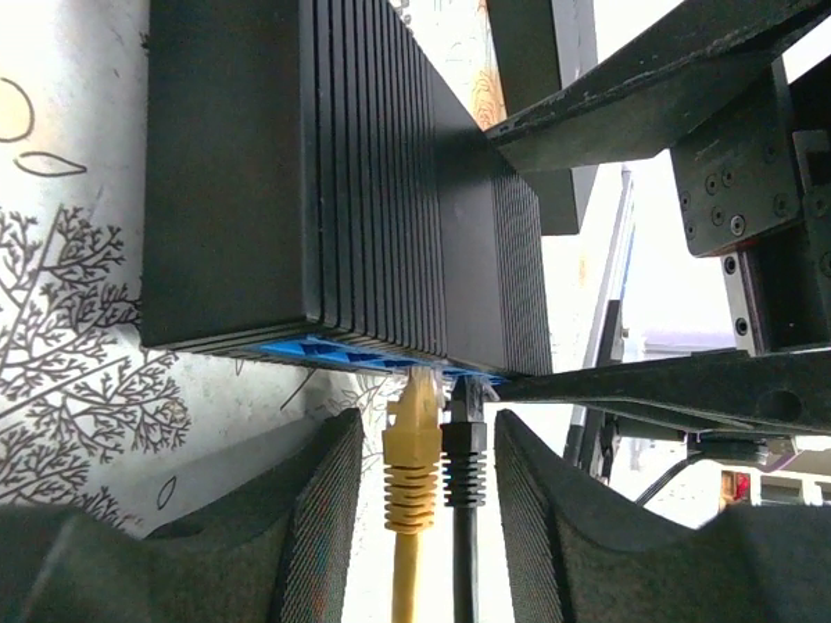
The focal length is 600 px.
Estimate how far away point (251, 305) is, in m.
0.079
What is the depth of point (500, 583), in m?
0.278
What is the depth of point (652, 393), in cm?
14.9
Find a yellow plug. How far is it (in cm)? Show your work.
Location: (411, 437)
Endpoints: (386, 516), (433, 516)
Size in the image = 433 − 386 = 47 px
Real size ≈ 1.1 cm
Distance from the camera = focal length × real size ÷ size in the image = 600 × 1.1 ÷ 47 = 14.0 cm
